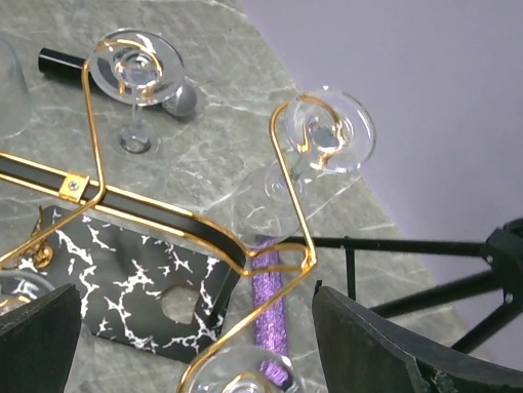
Counting only the direction the gripper points, the black tripod is ahead of the jaw tips by 0.105 m.
The camera depth at the purple glittery stick is 0.508 m.
Compared with the jaws, the purple glittery stick is off to the right.
Relative to my fingers, the black tripod is on my right.
